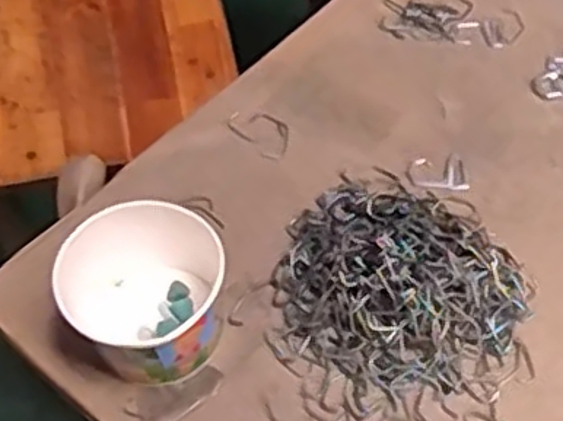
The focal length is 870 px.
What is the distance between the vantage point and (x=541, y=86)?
0.650 m

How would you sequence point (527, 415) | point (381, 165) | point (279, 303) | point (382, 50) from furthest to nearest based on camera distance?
1. point (382, 50)
2. point (381, 165)
3. point (279, 303)
4. point (527, 415)

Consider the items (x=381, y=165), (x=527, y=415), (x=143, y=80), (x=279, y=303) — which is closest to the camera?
(x=527, y=415)

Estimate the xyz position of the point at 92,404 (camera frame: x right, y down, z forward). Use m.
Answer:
(-0.113, 0.117, 0.527)

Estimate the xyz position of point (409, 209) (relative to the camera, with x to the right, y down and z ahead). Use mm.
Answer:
(83, -1, 562)

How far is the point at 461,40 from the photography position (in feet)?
2.230

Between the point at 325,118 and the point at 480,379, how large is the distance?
0.749ft

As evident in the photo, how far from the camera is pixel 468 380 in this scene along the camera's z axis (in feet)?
1.697

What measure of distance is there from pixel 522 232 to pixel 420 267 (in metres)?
0.091

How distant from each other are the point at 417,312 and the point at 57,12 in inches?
24.62

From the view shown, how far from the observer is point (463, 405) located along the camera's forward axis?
0.511 meters

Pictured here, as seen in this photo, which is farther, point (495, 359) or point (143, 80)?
point (143, 80)

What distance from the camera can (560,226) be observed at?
0.580 meters

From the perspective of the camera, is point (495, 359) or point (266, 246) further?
point (266, 246)

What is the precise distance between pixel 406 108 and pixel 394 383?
0.219m

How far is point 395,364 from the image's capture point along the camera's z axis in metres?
0.522

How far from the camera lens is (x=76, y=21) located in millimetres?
963

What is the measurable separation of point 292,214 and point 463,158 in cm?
13.0

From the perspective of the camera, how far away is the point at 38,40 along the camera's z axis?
0.952 m

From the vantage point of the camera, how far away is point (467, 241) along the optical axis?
0.548 meters

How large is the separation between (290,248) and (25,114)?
43.7 cm

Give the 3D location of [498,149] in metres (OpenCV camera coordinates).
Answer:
(0.155, -0.044, 0.617)
